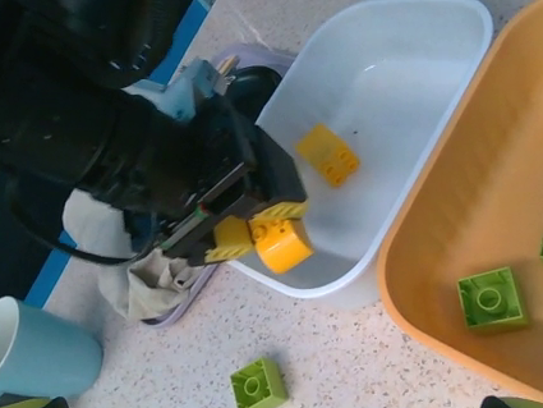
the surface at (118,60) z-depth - 225 millimetres
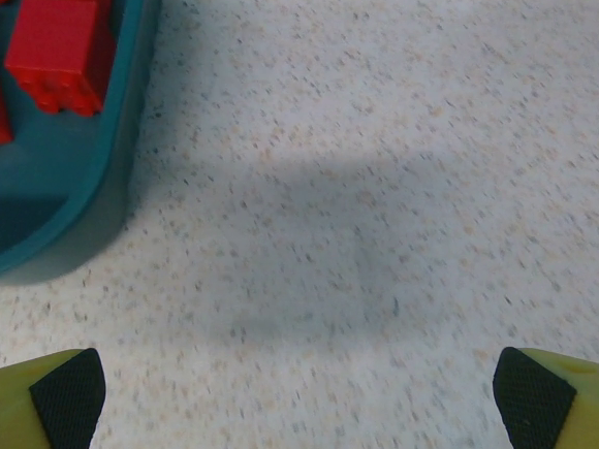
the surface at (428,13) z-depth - 247 millimetres
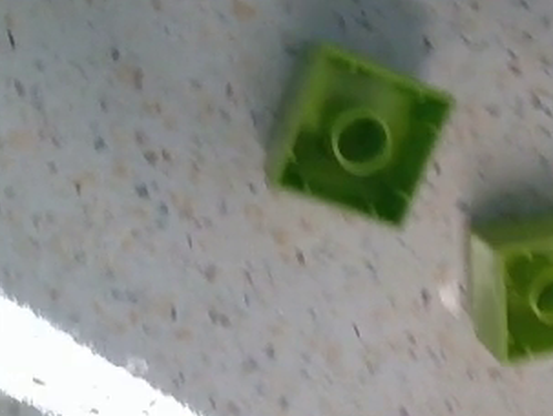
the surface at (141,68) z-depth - 165 millimetres
